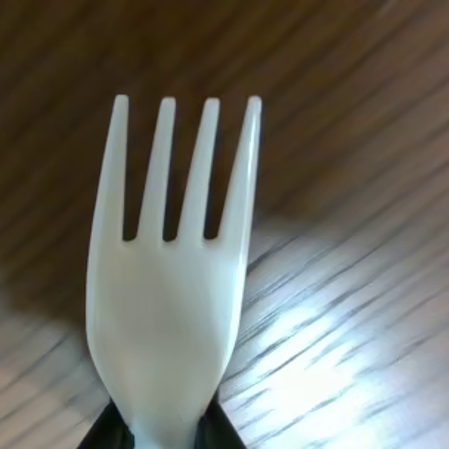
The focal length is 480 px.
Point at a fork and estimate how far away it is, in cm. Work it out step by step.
Position in the image: (164, 285)
Edge pixels: (86, 301), (239, 319)
Size in the image = √((239 − 86)² + (319 − 301)²) = 154 px
Actual size ≈ 2.6 cm
Depth = focal length × actual size ÷ size in the image = 480 × 2.6 ÷ 154 = 8.1 cm
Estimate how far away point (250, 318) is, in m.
0.083
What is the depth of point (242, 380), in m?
0.089
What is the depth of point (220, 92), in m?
0.066
